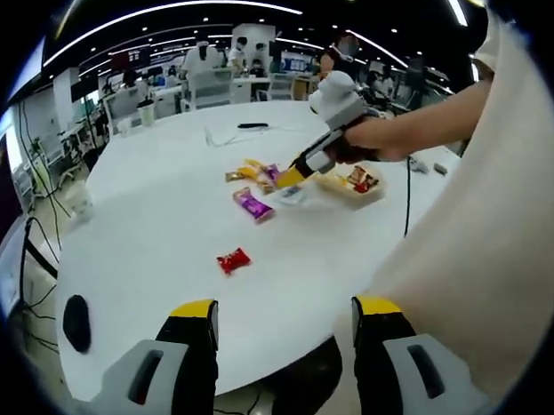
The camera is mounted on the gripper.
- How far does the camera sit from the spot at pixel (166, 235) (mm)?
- 293 mm
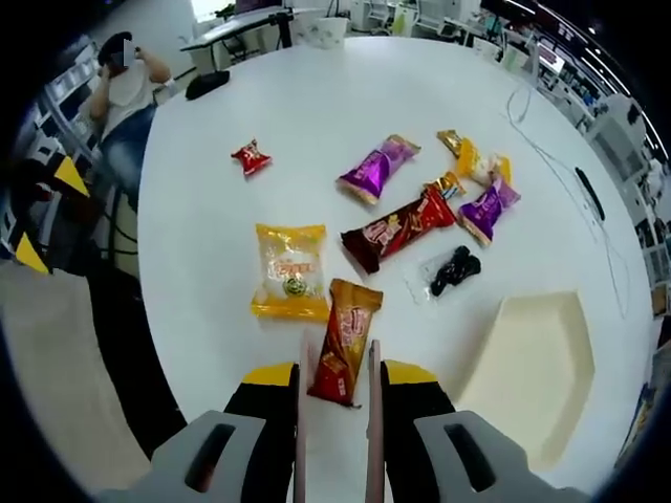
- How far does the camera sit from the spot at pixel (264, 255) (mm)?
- 153 mm
